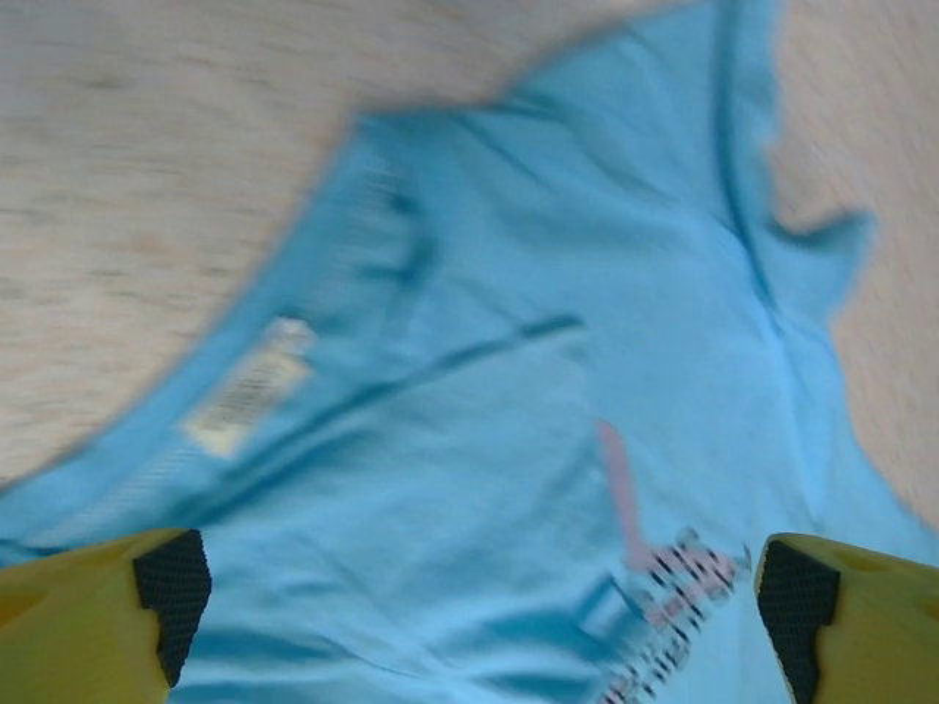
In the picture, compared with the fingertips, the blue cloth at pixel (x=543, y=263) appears higher.
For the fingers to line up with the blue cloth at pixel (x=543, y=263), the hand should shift 2.6 cm to the right.
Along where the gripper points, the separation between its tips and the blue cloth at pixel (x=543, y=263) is 15.8 cm.
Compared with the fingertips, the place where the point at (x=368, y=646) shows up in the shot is lower.
